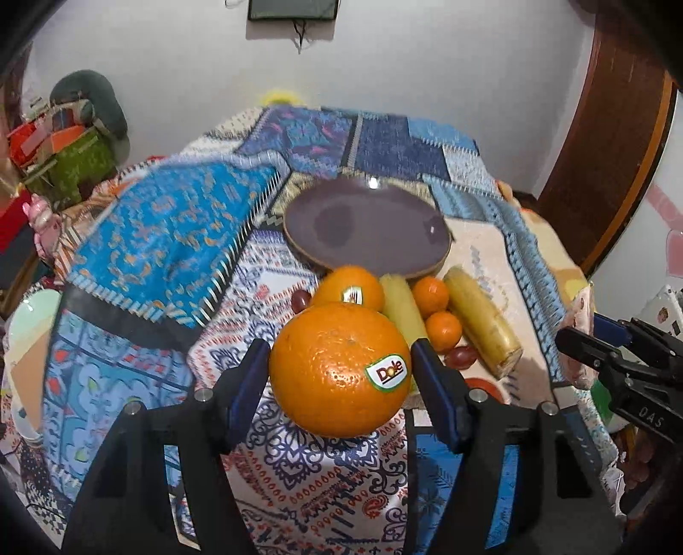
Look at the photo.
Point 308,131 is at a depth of 47 cm.
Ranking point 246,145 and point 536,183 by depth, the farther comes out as point 536,183.
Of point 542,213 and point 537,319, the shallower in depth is point 537,319.
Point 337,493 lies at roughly 12 cm from the camera.
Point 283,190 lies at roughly 35 cm from the camera.
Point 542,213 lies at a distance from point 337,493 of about 244 cm.
